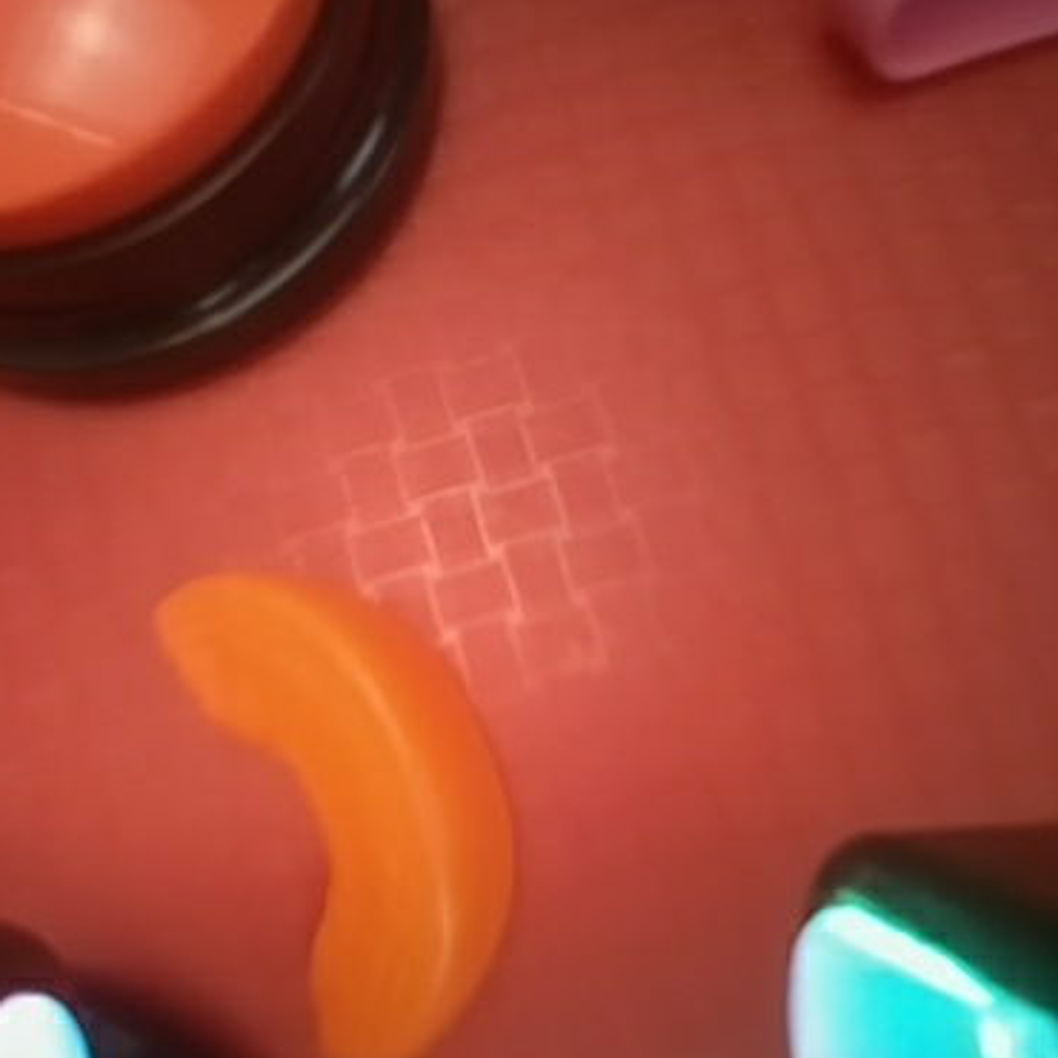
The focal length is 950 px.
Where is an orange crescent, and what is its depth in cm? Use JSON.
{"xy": [364, 810], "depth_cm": 10.9}
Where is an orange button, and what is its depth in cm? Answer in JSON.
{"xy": [75, 104], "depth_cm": 9.5}
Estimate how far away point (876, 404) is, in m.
0.12
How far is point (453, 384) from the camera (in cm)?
12.3
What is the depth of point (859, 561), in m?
0.12
